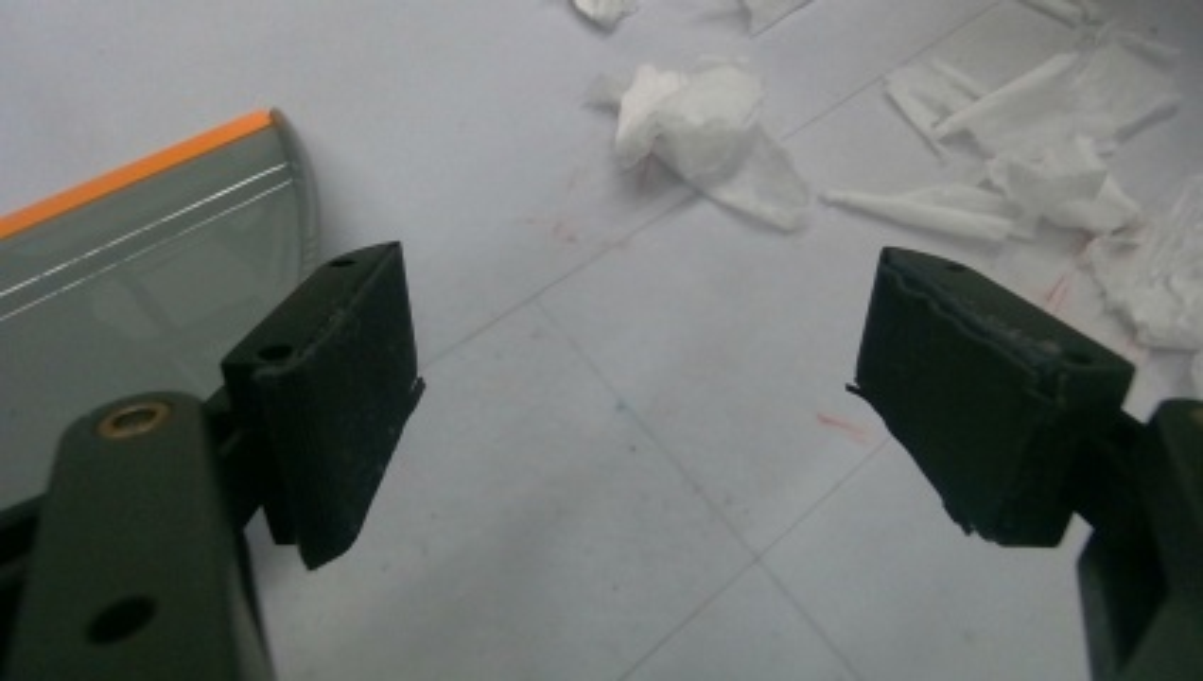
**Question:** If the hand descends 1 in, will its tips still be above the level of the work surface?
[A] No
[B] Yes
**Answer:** B

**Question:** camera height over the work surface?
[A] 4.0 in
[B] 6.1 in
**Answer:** B

